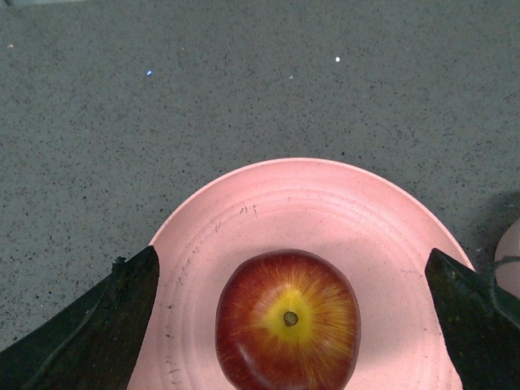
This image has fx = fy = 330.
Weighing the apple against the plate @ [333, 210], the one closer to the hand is the apple.
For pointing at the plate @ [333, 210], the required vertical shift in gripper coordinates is down.
